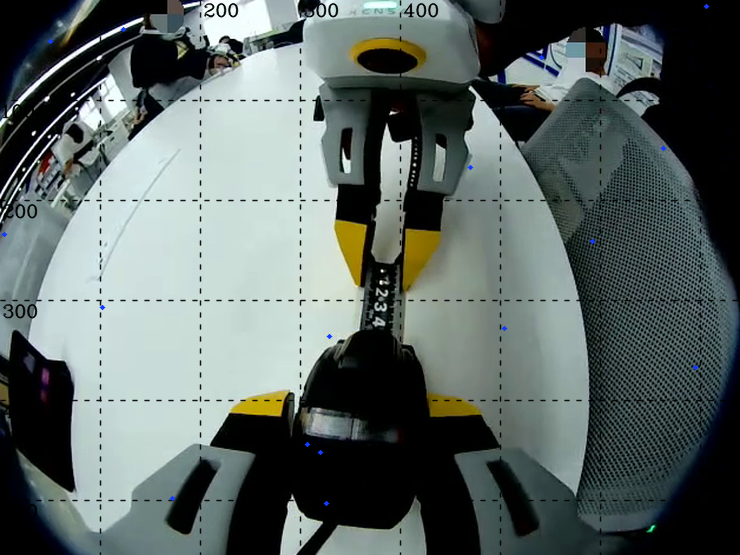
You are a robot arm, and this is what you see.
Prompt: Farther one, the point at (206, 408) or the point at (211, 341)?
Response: The point at (211, 341).

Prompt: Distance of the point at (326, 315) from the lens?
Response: 6.9 in.

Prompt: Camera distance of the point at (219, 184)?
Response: 10.2 in.

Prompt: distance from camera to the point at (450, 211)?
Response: 8.4 in.

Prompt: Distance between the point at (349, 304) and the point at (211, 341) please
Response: 4.6 in.

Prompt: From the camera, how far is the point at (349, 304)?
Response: 7.0 in.

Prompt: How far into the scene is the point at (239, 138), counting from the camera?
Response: 12.5 in.

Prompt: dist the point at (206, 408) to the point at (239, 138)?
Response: 14.9 in.

